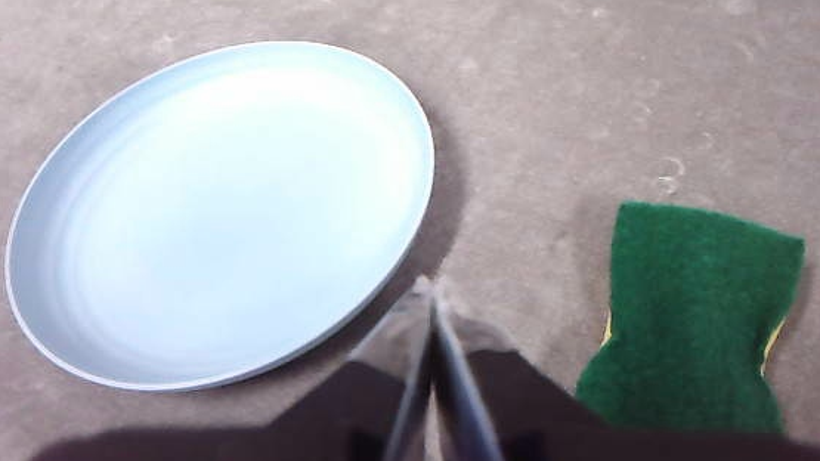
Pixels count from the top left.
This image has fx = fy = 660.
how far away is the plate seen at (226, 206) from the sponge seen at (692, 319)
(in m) It's about 0.217 m.
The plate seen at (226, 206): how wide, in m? About 0.194 m.
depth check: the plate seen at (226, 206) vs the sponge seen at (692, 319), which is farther My answer is the plate.
